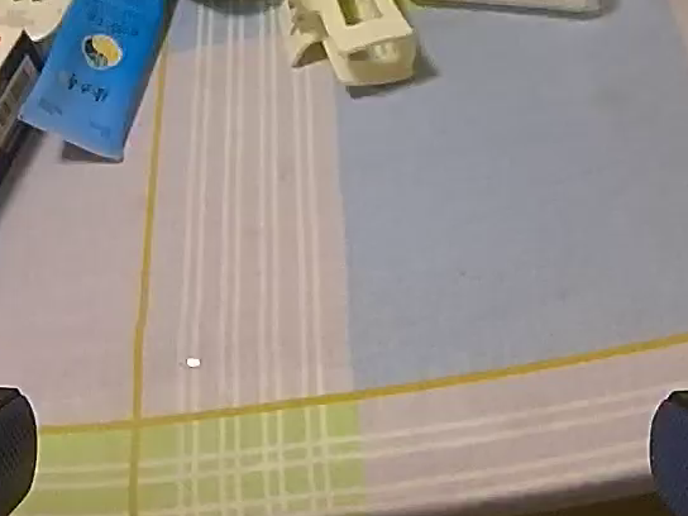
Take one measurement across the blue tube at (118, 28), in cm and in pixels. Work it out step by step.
Physical size ≈ 4.4 cm
Endpoints: (68, 7), (157, 44)
Apparent size = sqrt((157 - 68)^2 + (44 - 7)^2) = 96 px
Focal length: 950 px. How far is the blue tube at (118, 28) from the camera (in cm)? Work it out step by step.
Distance from the camera = focal length * physical size / apparent size = 950 * 4.4 / 96 = 43.5 cm
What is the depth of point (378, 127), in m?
0.38
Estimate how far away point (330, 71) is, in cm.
39.7
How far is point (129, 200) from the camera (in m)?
0.37
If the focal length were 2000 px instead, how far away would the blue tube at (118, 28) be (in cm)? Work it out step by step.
Distance from the camera = focal length * physical size / apparent size = 2000 * 4.4 / 96 = 91.7 cm
